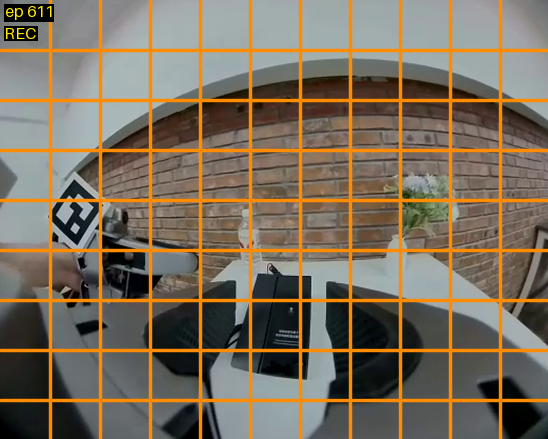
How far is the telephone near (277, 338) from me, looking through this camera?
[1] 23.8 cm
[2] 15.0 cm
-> [1] 23.8 cm
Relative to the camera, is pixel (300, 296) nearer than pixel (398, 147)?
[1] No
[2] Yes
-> [2] Yes
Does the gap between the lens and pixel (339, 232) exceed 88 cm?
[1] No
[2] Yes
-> [1] No
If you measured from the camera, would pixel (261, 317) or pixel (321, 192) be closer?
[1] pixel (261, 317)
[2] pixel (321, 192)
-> [1] pixel (261, 317)
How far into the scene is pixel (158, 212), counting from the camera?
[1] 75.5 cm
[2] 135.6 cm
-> [1] 75.5 cm
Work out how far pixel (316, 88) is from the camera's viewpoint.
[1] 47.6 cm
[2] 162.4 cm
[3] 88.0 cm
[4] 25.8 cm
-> [1] 47.6 cm
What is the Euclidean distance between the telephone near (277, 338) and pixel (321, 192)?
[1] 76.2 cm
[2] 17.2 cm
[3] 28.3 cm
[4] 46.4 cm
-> [4] 46.4 cm
